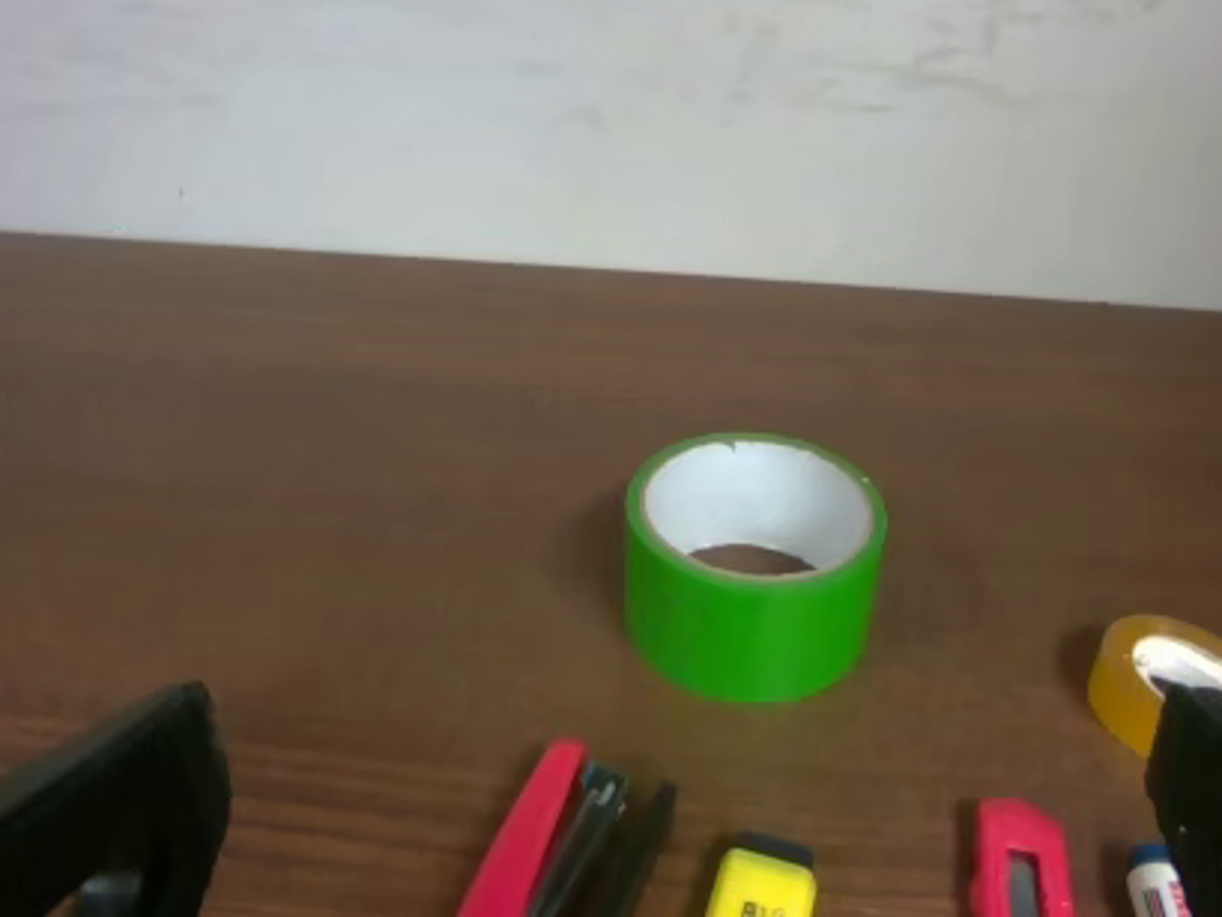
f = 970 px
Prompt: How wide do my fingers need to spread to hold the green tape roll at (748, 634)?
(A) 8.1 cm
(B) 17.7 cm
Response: (A) 8.1 cm

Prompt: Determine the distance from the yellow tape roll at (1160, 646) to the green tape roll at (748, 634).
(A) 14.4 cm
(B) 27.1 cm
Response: (A) 14.4 cm

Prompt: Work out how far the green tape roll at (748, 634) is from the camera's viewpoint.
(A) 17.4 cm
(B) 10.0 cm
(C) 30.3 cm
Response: (C) 30.3 cm

